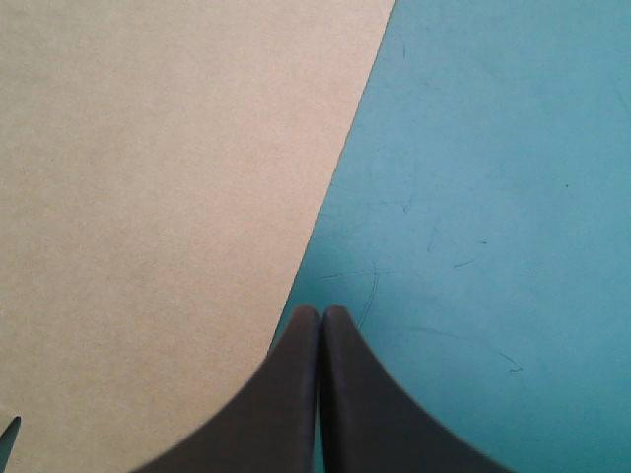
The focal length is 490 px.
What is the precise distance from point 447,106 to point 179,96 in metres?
0.14

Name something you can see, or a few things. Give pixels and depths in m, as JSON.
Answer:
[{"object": "board", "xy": [148, 148], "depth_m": 0.249}]

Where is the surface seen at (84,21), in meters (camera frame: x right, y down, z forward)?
(-0.119, -0.099, 0.254)

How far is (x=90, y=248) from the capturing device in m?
0.24

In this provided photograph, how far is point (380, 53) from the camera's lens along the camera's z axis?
0.26 meters

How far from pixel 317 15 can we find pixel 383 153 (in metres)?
0.08

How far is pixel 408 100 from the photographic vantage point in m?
0.26

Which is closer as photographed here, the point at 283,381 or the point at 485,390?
the point at 283,381

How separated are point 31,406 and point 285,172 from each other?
16.6 cm

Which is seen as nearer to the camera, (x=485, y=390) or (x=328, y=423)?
(x=328, y=423)

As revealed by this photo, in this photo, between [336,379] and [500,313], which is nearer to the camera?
[336,379]

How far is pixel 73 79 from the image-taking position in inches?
9.87

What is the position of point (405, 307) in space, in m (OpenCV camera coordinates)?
(0.046, 0.048, 0.245)

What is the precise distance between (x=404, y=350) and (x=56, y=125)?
208mm

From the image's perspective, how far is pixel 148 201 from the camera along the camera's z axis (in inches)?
9.69

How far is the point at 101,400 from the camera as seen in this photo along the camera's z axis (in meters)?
0.24

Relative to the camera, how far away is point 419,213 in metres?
0.25

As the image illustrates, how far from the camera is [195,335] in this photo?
0.24 meters
